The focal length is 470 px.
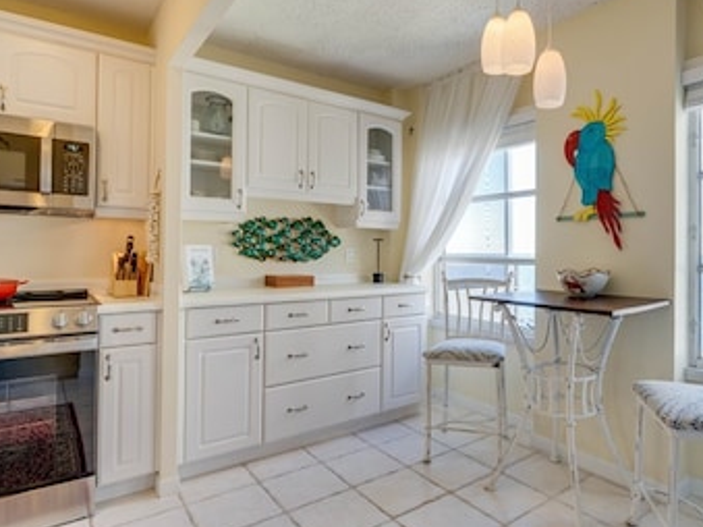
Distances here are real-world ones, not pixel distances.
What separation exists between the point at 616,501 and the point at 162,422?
2.23 meters

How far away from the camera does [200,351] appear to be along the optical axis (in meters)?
2.67

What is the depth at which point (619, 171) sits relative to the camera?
2.25 metres

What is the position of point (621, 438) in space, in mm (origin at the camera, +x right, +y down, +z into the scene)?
(1410, 911, 2280)

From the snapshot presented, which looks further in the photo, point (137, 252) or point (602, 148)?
point (137, 252)

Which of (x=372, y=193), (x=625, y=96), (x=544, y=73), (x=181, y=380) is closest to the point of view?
(x=544, y=73)

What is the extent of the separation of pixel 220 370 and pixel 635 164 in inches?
95.8

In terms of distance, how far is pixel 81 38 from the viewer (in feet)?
8.67

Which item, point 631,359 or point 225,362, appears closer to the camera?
point 631,359

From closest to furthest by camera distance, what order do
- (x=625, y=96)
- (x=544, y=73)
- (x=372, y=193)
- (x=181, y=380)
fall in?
(x=544, y=73)
(x=625, y=96)
(x=181, y=380)
(x=372, y=193)

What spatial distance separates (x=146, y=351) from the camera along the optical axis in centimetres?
251

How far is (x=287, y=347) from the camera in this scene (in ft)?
9.52

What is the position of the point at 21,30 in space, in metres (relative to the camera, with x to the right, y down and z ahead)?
(-1.53, -1.13, 2.54)

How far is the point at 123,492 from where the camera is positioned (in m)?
2.55

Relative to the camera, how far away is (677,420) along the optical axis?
1532 millimetres

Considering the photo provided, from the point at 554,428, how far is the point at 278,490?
1506 mm

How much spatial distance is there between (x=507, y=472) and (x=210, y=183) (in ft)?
7.81

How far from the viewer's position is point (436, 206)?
3438 mm

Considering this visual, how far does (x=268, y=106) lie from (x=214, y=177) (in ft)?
1.83

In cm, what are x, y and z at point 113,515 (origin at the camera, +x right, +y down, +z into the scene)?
(-103, 112, 239)

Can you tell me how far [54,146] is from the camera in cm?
259

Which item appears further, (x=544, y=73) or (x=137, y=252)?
(x=137, y=252)

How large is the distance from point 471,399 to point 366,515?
1467 mm
